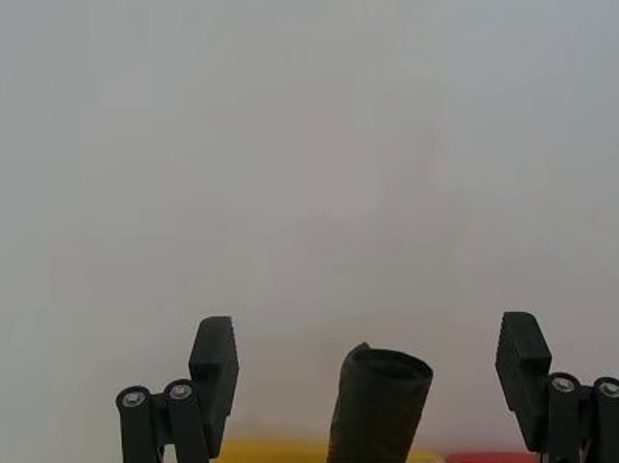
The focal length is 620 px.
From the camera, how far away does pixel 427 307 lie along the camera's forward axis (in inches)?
18.31

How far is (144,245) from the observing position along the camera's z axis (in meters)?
0.44

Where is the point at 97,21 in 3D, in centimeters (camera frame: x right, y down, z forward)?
(-12.9, -12.8, 39.4)

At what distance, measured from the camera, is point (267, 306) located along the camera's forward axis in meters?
0.46

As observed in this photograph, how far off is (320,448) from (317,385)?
0.05 meters

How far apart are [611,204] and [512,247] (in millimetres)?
80

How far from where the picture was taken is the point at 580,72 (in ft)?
1.39

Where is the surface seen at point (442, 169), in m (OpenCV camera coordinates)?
(0.094, -0.044, 0.434)

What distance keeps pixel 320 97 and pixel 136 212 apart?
5.81 inches

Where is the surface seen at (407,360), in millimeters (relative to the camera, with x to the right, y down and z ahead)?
(59, 78, 364)

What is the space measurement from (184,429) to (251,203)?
0.30 meters

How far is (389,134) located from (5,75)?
0.806 ft

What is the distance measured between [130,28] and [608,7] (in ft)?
1.03

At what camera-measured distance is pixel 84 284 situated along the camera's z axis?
0.44 m

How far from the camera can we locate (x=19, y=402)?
458mm

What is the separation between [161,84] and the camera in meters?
0.41

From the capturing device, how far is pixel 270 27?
0.40 meters

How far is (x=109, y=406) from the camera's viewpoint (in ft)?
1.53
